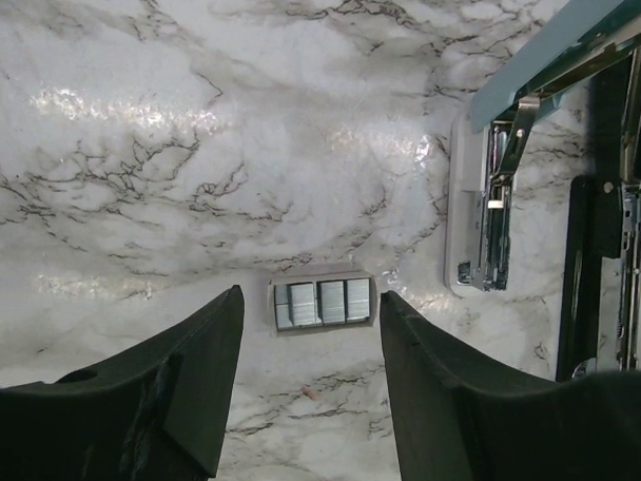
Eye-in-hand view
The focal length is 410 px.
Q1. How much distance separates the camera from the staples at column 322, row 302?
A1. 22.1 centimetres, roughly.

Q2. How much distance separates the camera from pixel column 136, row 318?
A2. 21.4 centimetres, roughly.

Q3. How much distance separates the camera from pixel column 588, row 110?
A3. 24.5 centimetres, roughly.

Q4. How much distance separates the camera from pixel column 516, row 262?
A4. 25.3 centimetres, roughly.

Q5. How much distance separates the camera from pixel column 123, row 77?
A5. 19.5 centimetres, roughly.

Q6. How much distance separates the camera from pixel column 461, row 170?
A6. 22.5 centimetres, roughly.

